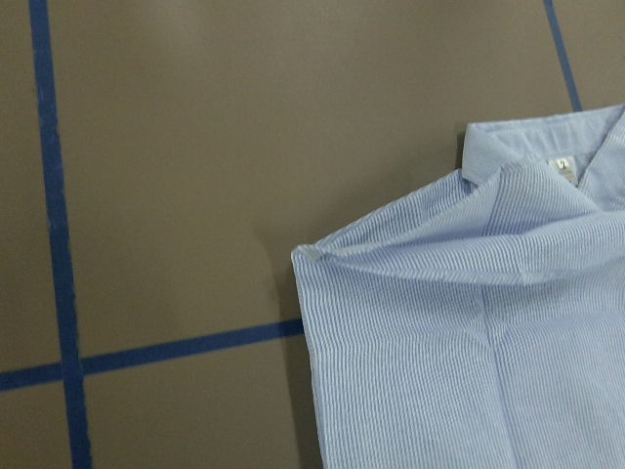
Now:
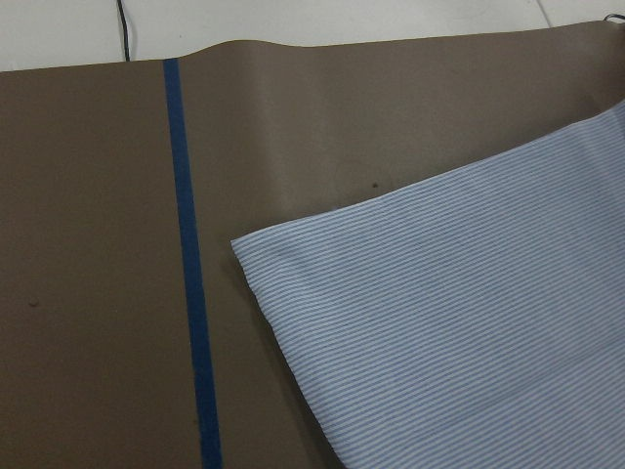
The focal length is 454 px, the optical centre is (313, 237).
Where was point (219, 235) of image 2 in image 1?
out of view
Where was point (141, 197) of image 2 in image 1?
out of view
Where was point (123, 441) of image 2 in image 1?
out of view
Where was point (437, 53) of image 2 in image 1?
out of view
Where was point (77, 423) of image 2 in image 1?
out of view
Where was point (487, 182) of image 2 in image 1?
out of view
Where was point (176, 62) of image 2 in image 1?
out of view
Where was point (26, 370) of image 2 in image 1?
out of view
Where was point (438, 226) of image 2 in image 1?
out of view
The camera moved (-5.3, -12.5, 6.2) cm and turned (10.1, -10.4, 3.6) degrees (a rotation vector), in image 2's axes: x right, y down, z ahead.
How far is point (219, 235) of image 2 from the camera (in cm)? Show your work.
Match in image 1: out of view, so can't triangulate
Depth by eye: about 27.1 cm
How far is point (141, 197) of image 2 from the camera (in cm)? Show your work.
Match in image 1: out of view, so can't triangulate
Depth by eye: about 27.5 cm
